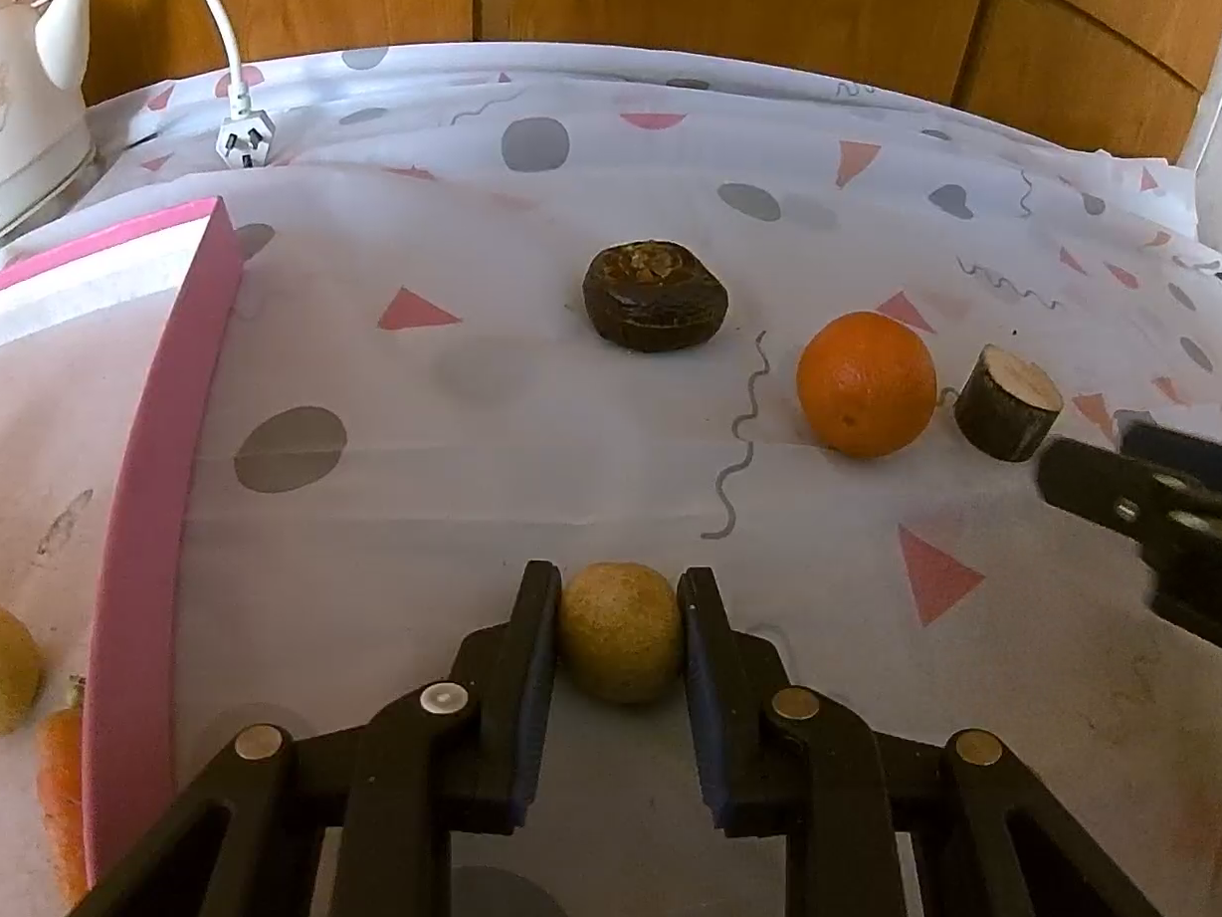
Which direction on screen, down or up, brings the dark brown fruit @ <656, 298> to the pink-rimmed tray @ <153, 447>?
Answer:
Down.
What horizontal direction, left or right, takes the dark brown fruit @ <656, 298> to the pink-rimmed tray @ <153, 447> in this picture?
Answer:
Left.
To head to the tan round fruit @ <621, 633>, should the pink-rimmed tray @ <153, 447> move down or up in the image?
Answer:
Down.
